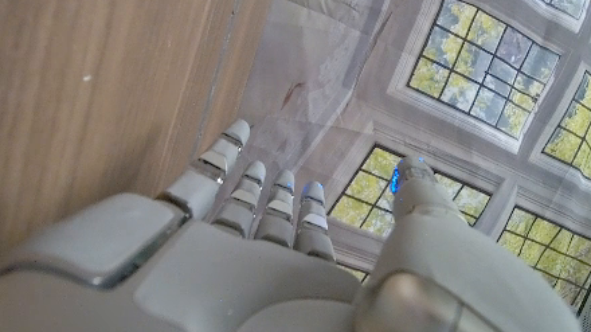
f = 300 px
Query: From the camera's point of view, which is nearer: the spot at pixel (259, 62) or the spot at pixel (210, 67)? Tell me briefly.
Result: The spot at pixel (210, 67) is nearer.
